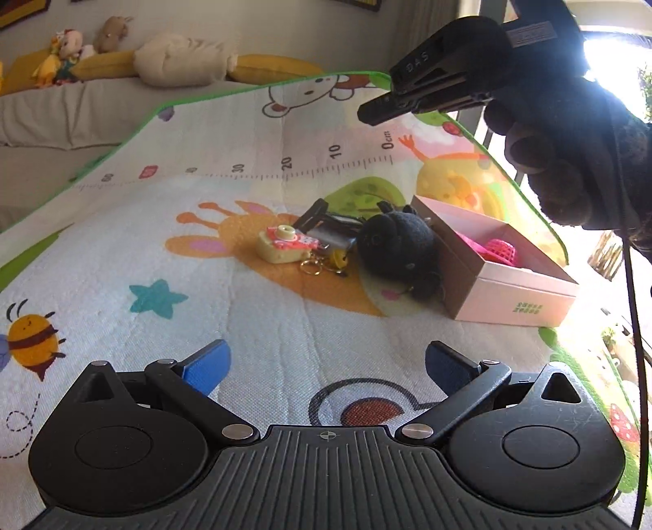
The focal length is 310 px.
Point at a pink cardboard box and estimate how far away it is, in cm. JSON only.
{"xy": [483, 291], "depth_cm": 26.9}
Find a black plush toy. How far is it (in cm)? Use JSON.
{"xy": [397, 245], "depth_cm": 29.6}
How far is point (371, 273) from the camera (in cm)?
32.8
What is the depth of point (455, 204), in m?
0.527
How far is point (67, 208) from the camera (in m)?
0.403
